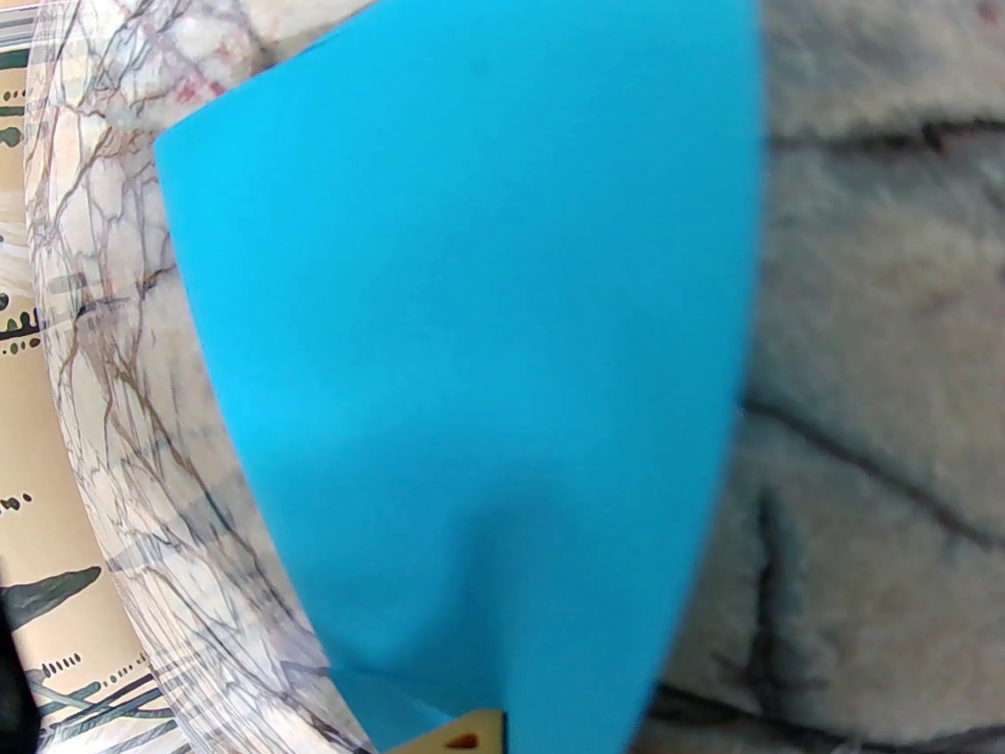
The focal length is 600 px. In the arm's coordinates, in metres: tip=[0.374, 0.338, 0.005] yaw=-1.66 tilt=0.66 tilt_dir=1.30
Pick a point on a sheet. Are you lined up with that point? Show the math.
Sheet: pixel (471, 287)
Where the gripper would land if it went straight down: (529, 689)
Offset right in the image ~ -0.009 m
Offset up in the image ~ 0.064 m
Image right, in the arm's axes = (cos(yaw), sin(yaw)) = (cos(-1.66), sin(-1.66)) = (-0.089, -0.996)
Image up, in the arm's axes = (-sin(yaw), cos(yaw)) = (0.996, -0.089)
Move = offset right * image right + offset up * image up = -0.009 * (-0.089, -0.996) + 0.064 * (0.996, -0.089) = (0.065, 0.003) m
New position = tip + move = (0.374, 0.338) + (0.065, 0.003) = (0.439, 0.341) m
Distance to move = sqrt(0.065**2 + 0.003**2) = 0.065 m
Lined up (within 0.02 m)? 0.065 >= 0.02, so no
